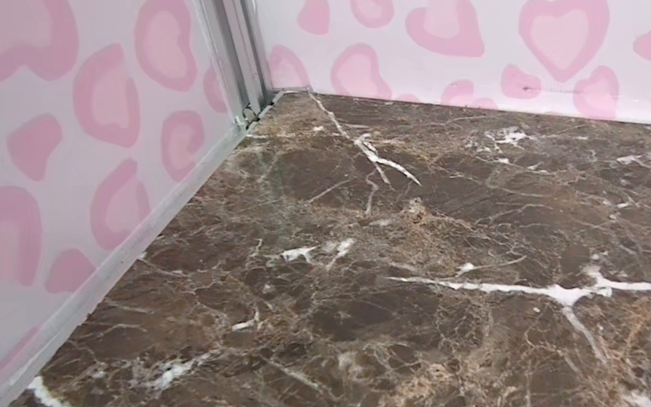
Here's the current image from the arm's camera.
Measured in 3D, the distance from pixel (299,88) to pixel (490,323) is 0.337 m.
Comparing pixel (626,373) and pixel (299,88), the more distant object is pixel (299,88).
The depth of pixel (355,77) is 0.491 m.
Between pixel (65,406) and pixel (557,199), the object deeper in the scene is pixel (557,199).
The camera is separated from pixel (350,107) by 0.448 m.
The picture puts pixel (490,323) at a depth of 0.244 m.
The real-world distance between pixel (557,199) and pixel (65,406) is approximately 0.291 m.
